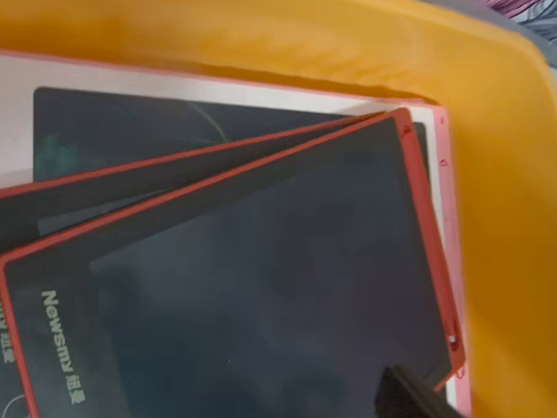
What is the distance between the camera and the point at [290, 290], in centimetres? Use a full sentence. The picture puts the point at [290, 290] at a depth of 20.5 cm.
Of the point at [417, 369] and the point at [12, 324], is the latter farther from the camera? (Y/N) N
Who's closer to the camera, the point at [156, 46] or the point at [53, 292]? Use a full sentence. Between the point at [156, 46] and the point at [53, 292], the one more in the foreground is the point at [53, 292].
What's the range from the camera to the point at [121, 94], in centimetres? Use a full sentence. In camera coordinates, the point at [121, 94] has a depth of 15.3 cm.
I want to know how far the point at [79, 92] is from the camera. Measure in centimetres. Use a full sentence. Looking through the camera, the point at [79, 92] is about 14.1 cm away.
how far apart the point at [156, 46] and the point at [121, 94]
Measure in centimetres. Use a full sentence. The distance from the point at [156, 46] to the point at [121, 94] is 2.3 cm.
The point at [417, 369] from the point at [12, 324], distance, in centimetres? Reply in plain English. Straight-line distance, the point at [417, 369] to the point at [12, 324]: 21.6 cm.
